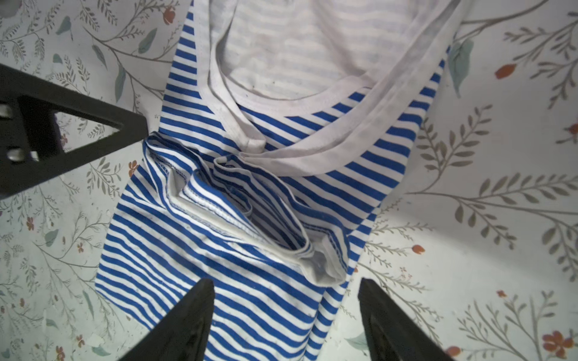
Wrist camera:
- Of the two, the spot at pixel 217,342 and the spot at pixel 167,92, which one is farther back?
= spot at pixel 167,92
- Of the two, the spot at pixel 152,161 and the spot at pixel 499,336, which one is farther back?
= spot at pixel 152,161
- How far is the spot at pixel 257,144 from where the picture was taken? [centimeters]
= 16.6
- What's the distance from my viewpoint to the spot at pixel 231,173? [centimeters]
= 15.8
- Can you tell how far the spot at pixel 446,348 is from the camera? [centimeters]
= 13.0
